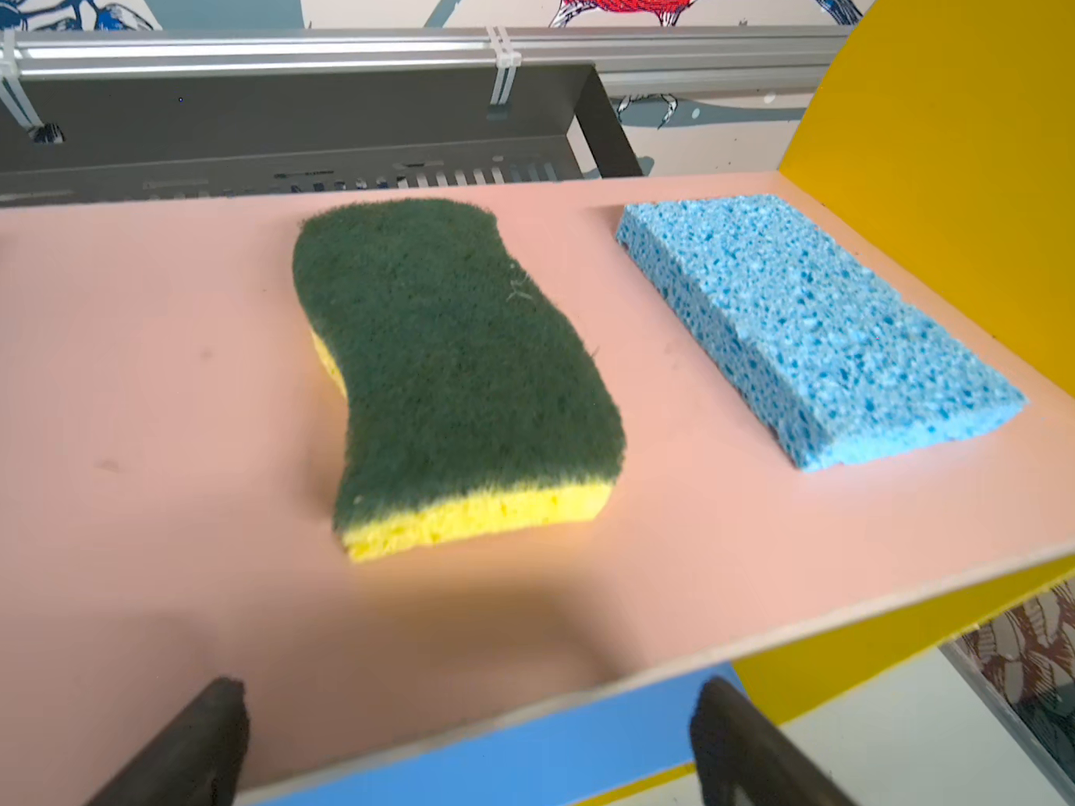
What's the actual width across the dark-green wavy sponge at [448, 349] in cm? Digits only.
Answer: 6.5
